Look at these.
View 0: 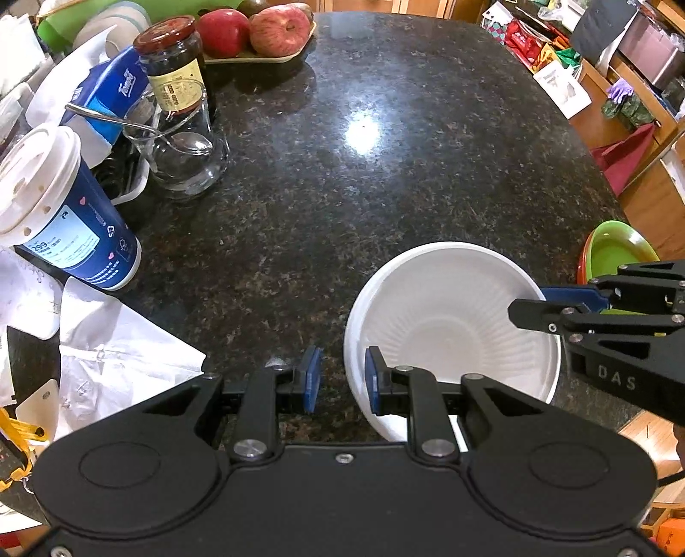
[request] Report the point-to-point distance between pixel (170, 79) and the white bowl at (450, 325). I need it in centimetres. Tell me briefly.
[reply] Best guess: 34.3 cm.
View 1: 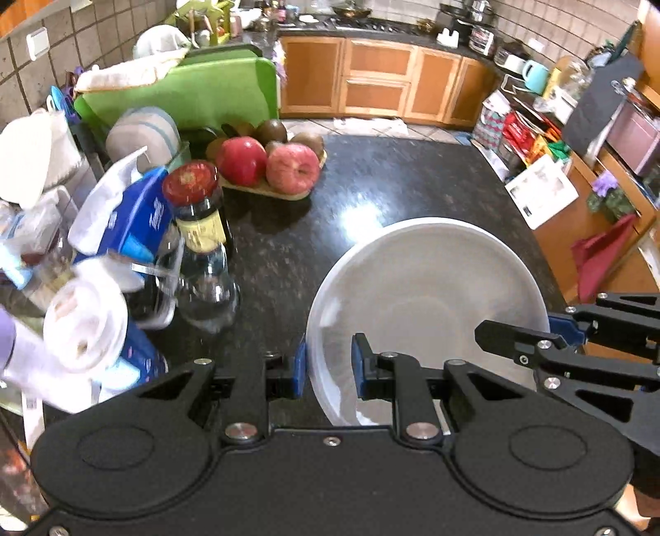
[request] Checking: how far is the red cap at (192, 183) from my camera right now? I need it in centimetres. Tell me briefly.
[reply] Its depth is about 31.2 cm.
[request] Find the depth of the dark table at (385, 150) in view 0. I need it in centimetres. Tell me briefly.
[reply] Around 32.0 cm.
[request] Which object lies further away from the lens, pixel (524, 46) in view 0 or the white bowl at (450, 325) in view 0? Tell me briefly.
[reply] Looks like pixel (524, 46) in view 0.
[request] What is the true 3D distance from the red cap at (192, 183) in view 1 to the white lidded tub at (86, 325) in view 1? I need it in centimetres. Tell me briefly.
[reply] Straight line: 19.4 cm.
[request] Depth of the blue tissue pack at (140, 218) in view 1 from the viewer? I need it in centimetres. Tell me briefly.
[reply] Maybe 31.9 cm.
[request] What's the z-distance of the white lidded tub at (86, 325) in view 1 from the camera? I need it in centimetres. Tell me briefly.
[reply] That's 18.4 cm.
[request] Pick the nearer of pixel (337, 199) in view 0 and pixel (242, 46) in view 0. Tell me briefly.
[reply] That's pixel (337, 199) in view 0.
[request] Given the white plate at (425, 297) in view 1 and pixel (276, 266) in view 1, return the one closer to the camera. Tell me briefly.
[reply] The white plate at (425, 297) in view 1, it seems.
